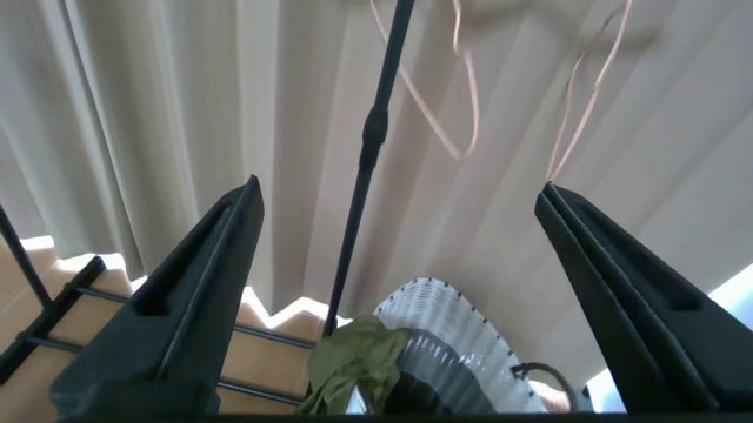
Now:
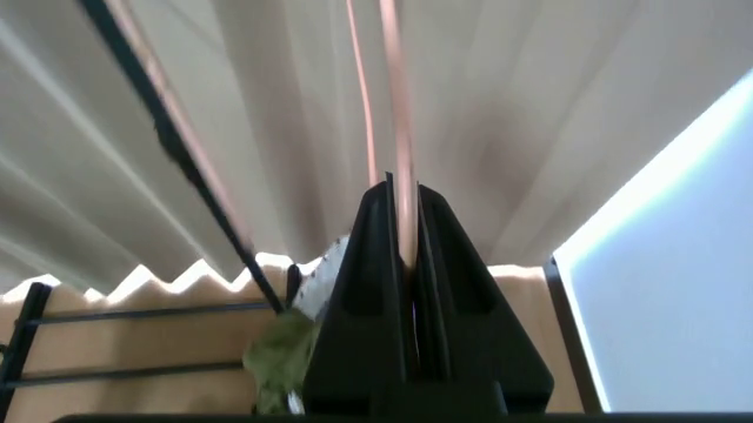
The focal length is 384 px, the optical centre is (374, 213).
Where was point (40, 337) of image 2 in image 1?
[79, 305]
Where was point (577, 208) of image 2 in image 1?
hidden
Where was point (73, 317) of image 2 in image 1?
[115, 297]
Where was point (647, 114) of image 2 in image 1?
[702, 240]
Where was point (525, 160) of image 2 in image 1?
hidden
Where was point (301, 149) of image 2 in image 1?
[402, 194]
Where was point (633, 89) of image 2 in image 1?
[693, 213]
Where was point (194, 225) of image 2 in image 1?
[272, 241]
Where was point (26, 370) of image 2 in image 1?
[53, 332]
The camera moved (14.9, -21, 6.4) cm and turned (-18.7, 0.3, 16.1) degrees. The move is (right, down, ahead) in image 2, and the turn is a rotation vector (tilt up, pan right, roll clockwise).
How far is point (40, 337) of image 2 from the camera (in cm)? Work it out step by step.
In image 1: (79, 305)
Lens distortion: small
Corrected for the turn = (79, 305) rotated by (18.7, -0.3, -16.1) degrees = (110, 254)
Parallax in y = 254 − 337 = -83 px
Pixels from centre = 254 − 213 = 41 px
Depth = (focal length × move down − pixels from centre × move ahead) / parallax = (384 × (-21) − 41 × 6.4) / (-83) = (-8064 − 262.4) / (-83) = -8326.4 / (-83) = 100.3 cm
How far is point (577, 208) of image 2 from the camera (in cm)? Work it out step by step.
In image 1: hidden, so can't triangulate
Depth ≈ 94.9 cm
